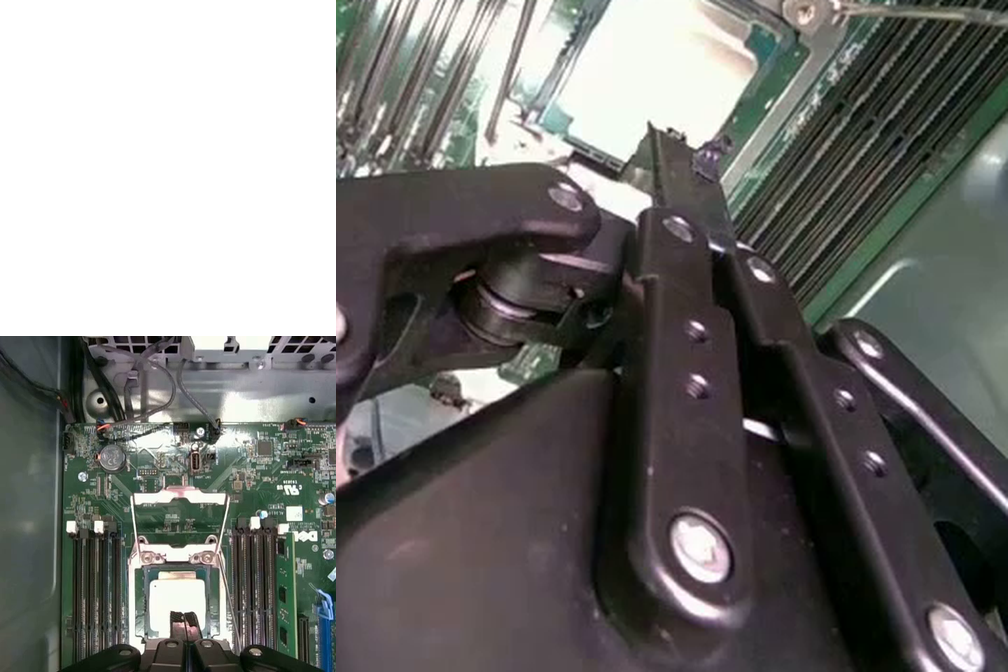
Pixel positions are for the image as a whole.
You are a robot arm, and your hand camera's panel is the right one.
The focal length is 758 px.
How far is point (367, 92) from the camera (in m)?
0.20
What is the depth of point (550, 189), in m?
0.11
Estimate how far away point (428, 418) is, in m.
0.29
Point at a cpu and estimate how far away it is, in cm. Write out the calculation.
Pixel: (661, 62)
Edge pixels: (613, 157), (704, 1)
Apparent span = sqrt((704 - 613)^2 + (157 - 1)^2) = 181 px
Real span ≈ 4.9 cm
Depth = focal length * real span / apparent span = 758 * 4.9 / 181 = 20.5 cm
